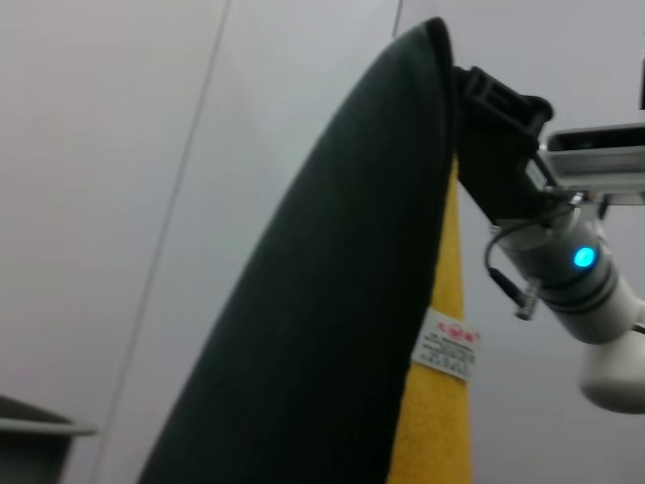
delta depth the point at (123,409) vs the point at (62,62), in centimetres? Roughly is fine.
about 8 centimeters
Please compare the point at (29,17) and the point at (489,312) and say which is nearer to the camera.
the point at (29,17)
Guess how far the point at (276,75) is from the lens. Report lengths in centimetres. Roughly is fine.
about 80 centimeters
Could you check which is nearer to the camera, the point at (537,62) or the point at (215,205)?
the point at (215,205)
